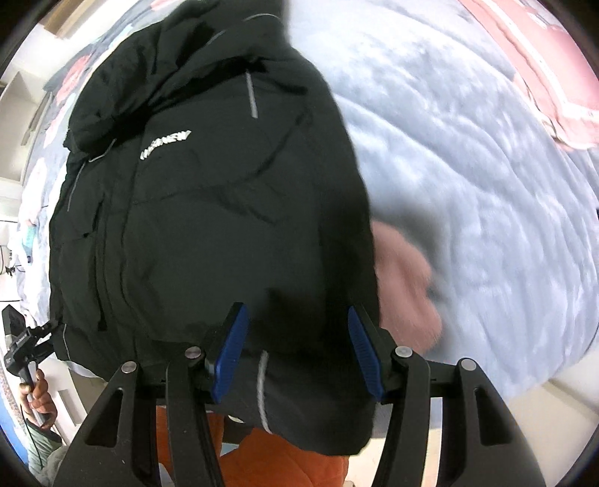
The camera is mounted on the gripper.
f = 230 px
In this picture, how far from the camera is the spot at <391, 266>?
Answer: 0.160 m
Could you work out the distance between the spot at <391, 266> and the spot at <290, 398>?
Answer: 0.121 m
Find the distance between the spot at <340, 330> and the spot at <201, 157>.
Answer: 0.186 m
